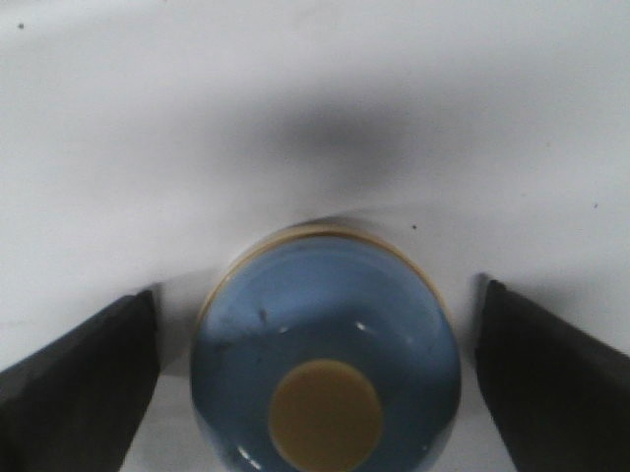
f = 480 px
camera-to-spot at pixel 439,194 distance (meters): 0.12
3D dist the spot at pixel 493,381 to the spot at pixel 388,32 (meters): 0.08
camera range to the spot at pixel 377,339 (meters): 0.09
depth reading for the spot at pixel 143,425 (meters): 0.12
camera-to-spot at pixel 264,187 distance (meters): 0.12
